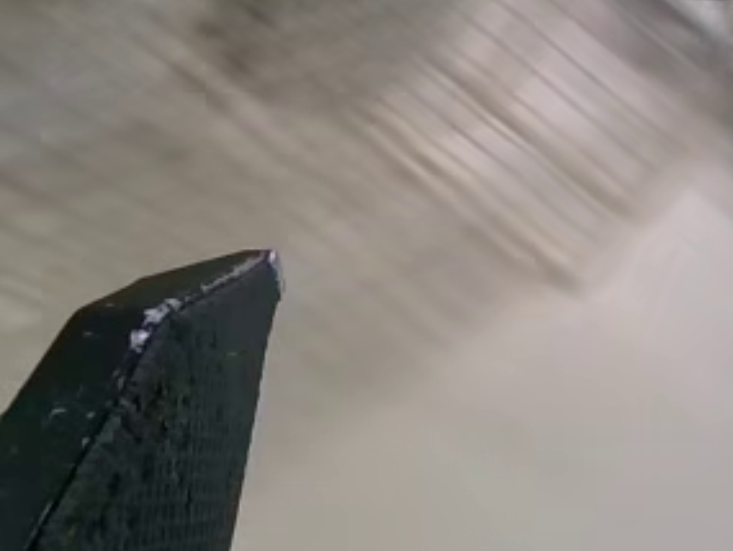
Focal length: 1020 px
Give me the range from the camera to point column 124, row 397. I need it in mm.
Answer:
72 millimeters
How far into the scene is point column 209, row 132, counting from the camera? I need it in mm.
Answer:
335 millimeters
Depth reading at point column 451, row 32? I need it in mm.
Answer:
378 millimeters
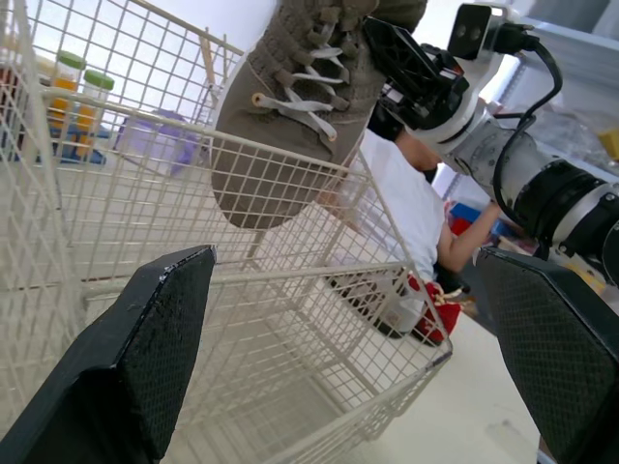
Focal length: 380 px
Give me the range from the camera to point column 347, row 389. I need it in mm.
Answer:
367 millimeters
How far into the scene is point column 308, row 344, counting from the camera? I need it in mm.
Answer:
396 millimeters
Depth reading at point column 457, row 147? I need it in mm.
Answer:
347 millimeters
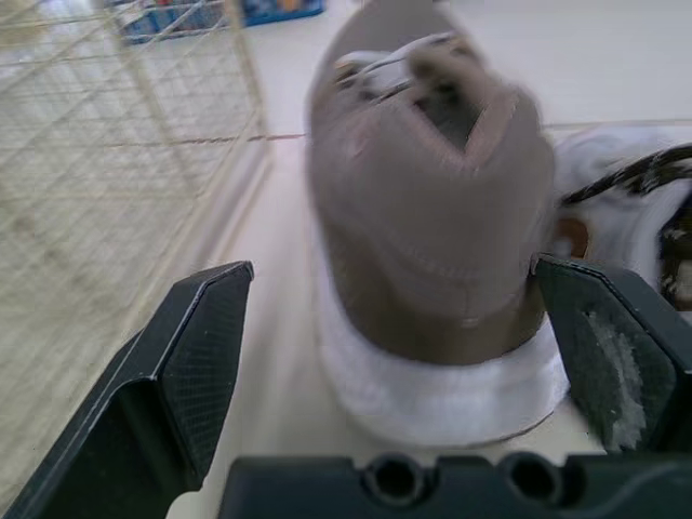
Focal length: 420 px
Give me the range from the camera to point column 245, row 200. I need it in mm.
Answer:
238 millimeters
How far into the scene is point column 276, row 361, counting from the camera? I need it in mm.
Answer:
159 millimeters
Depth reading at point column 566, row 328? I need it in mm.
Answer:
86 millimeters
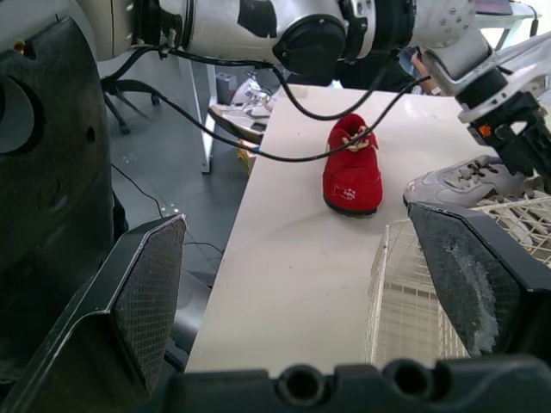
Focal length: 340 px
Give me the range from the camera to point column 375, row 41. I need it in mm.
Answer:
321 millimeters
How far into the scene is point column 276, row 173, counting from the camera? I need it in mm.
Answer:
493 millimeters
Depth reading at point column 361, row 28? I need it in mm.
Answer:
306 millimeters
